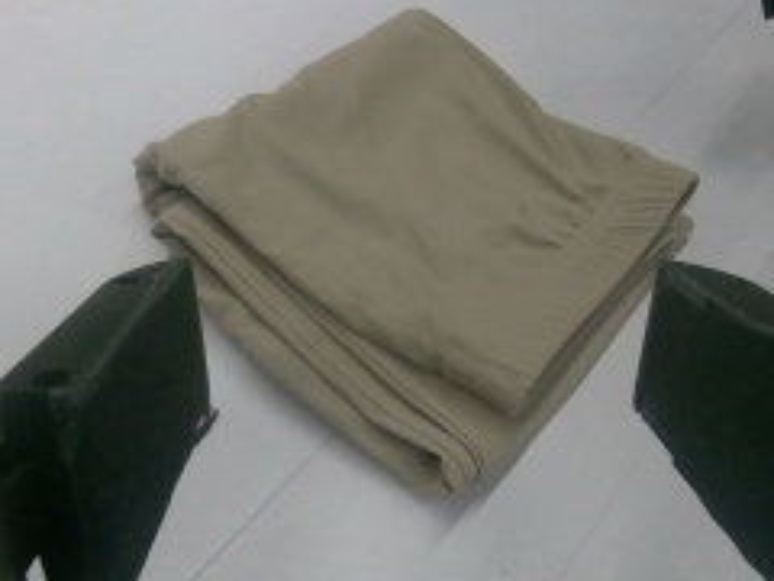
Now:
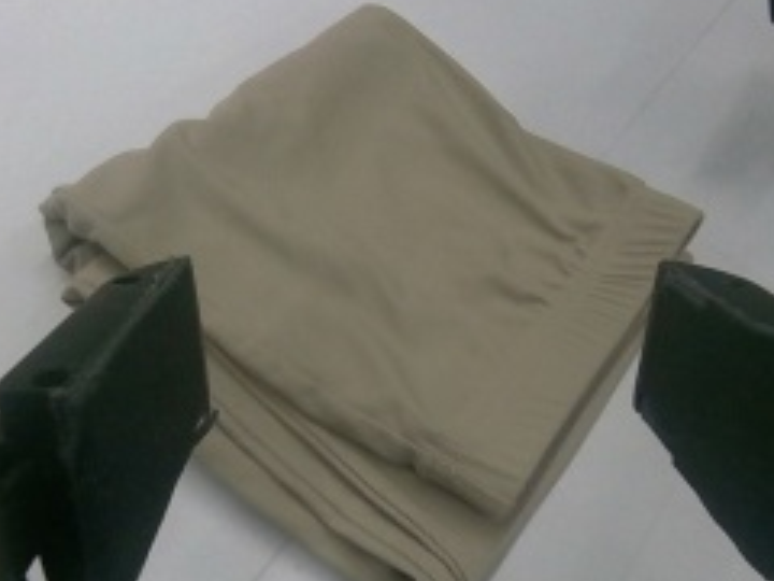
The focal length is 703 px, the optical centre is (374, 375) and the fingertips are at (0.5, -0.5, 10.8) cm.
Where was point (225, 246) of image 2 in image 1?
[286, 193]
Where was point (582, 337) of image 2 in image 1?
[589, 274]
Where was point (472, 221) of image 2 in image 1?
[496, 183]
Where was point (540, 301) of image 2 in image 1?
[553, 246]
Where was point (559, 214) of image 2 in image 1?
[572, 180]
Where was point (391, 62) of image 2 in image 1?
[430, 55]
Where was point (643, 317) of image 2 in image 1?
[643, 270]
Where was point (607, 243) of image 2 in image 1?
[613, 202]
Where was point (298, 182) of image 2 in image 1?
[348, 147]
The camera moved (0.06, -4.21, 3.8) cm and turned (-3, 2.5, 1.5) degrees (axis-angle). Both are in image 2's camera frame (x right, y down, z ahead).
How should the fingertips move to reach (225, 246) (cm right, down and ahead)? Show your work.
Match in image 1: (286, 193)
Lens distortion: small
Corrected for the turn = (286, 193) rotated by (3, -2.5, -1.5) degrees = (248, 155)
Disparity in y = 155 − 246 = -91 px
Pixels from centre = 155 − 375 = -220 px
Depth = (focal length × move down − pixels from centre × move ahead) / disparity = (703 × (-4.21) − (-220) × 3.8) / (-91) = (-2959.63 − (-836)) / (-91) = -2123.63 / (-91) = 23.3 cm
Right of the camera = (x − centre x) × depth / focal length = (225 − 374) × 23.3 / 703 = -4.9 cm
Down from the camera = (y − centre y) × depth / focal length = (246 − 375) × 23.3 / 703 = -4.3 cm
Offset = (right, down, depth) − fingertips = (-4.9, -4.3, 23.3) − (0.5, -0.5, 10.8) = (-5.4, -3.8, 12.5) cm
If I closed now, would that point be between the fingertips? no
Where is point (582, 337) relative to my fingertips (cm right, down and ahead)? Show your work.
Match in image 1: (589, 274)
Lens distortion: small
Corrected for the turn = (589, 274) rotated by (3, -2.5, -1.5) degrees = (554, 232)
Disparity in y = 232 − 337 = -105 px
Pixels from centre = 232 − 375 = -143 px
Depth = (focal length × move down − pixels from centre × move ahead) / disparity = (703 × (-4.21) − (-143) × 3.8) / (-105) = (-2959.63 − (-543.4)) / (-105) = -2416.23 / (-105) = 23.0 cm
Right of the camera = (x − centre x) × depth / focal length = (582 − 374) × 23.0 / 703 = 6.8 cm
Down from the camera = (y − centre y) × depth / focal length = (337 − 375) × 23.0 / 703 = -1.2 cm
Offset = (right, down, depth) − fingertips = (6.8, -1.2, 23.0) − (0.5, -0.5, 10.8) = (6.3, -0.7, 12.2) cm
If I closed now, would that point be between the fingertips? no
